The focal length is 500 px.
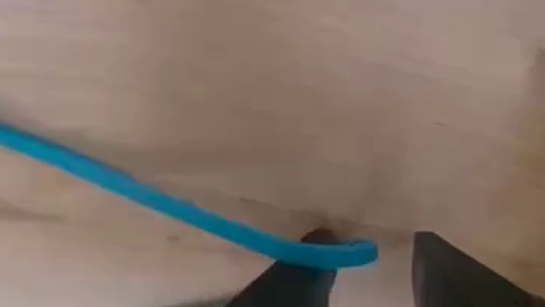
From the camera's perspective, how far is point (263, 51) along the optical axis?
0.088 meters

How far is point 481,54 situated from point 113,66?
6.7 centimetres

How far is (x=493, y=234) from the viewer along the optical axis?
10.6cm

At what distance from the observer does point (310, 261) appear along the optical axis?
0.080m

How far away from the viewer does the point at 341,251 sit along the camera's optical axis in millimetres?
95

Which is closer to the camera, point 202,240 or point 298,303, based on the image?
point 298,303

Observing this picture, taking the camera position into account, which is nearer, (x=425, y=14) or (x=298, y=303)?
(x=298, y=303)

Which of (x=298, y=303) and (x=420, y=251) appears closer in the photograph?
(x=298, y=303)

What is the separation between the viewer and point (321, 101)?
92 mm

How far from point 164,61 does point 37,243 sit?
0.040 m

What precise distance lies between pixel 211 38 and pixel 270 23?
0.41 inches

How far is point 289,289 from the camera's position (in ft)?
0.229

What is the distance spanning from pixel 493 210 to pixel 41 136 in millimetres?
90

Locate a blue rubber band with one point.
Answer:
(127, 188)

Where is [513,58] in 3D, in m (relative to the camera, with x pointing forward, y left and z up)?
(0.094, -0.048, 0.019)

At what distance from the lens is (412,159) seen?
0.098 metres

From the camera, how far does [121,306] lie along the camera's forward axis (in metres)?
0.100

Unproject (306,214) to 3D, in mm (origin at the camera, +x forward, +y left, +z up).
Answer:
(98, -7, -12)
